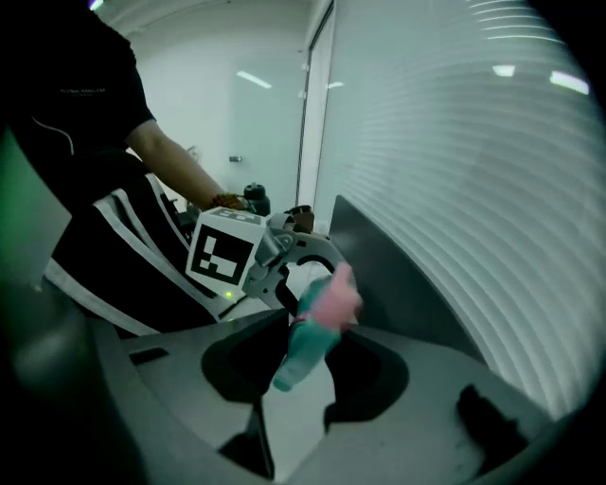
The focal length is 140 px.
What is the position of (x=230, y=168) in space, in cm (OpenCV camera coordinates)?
(-84.5, -83.8, 140.9)

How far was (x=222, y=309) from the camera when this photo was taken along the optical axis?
1.133ft

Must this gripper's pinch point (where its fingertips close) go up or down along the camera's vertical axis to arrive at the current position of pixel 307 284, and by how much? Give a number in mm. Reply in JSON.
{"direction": "down", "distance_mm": 85}

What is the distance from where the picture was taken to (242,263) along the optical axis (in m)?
0.13

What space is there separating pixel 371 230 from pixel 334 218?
21.0cm

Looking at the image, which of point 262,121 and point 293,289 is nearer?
point 293,289

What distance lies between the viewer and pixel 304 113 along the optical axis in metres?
1.09

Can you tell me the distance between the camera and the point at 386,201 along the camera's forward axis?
0.31 meters

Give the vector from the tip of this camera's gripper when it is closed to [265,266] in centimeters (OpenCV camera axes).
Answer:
(-3.4, -2.8, 3.7)

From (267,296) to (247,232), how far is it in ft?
0.31

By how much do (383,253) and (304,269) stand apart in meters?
0.30

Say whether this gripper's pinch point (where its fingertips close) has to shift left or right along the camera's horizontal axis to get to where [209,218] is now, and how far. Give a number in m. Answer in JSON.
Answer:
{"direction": "left", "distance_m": 0.075}

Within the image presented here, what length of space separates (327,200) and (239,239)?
61.3 centimetres

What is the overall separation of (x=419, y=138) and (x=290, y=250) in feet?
1.04

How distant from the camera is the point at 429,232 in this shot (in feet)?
0.68

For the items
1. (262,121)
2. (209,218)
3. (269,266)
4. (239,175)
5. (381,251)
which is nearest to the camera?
(209,218)

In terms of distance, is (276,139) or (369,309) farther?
(276,139)

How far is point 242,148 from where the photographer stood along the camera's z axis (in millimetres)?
1290

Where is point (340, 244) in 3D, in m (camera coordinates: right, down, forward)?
(0.115, 0.009, 0.458)

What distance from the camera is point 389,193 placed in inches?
11.76

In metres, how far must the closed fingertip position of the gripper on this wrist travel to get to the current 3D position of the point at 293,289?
0.34

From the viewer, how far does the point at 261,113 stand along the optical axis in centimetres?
109.4

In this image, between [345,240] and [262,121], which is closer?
[345,240]

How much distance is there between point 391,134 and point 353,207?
0.684 feet

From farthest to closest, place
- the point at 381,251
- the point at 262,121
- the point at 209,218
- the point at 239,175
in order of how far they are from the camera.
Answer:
the point at 239,175 > the point at 262,121 > the point at 381,251 > the point at 209,218

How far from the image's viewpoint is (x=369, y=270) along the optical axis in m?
0.31

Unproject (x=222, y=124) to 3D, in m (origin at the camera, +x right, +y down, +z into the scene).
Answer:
(-0.864, -1.223, 1.113)
